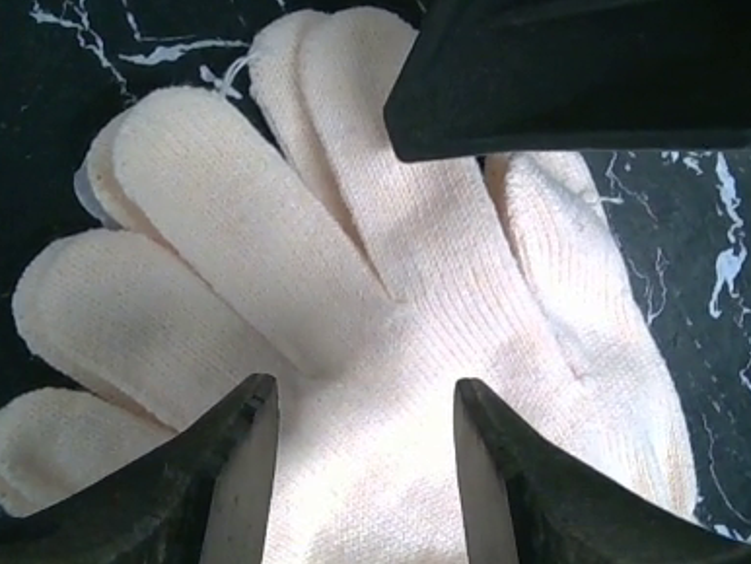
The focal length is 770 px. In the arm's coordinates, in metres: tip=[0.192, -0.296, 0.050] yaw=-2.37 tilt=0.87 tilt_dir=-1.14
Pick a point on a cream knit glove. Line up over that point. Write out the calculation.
Cream knit glove: pixel (372, 281)
Where the gripper would land: (328, 375)
Offset right in the image ≈ 0.010 m
Offset up in the image ≈ 0.021 m
Image right, in the arm's axes = (cos(yaw), sin(yaw)) = (cos(-2.37), sin(-2.37)) = (-0.717, -0.697)
Image up, in the arm's axes = (-sin(yaw), cos(yaw)) = (0.697, -0.717)
Move = offset right · image right + offset up · image up = 0.010 · (-0.717, -0.697) + 0.021 · (0.697, -0.717) = (0.007, -0.022) m
Goal = tip + move = (0.192, -0.296) + (0.007, -0.022) = (0.199, -0.318) m
Distance to move = √(0.007² + (-0.022)²) = 0.023 m
Already lined up (within 0.02 m)? 0.023 ≥ 0.02, so no
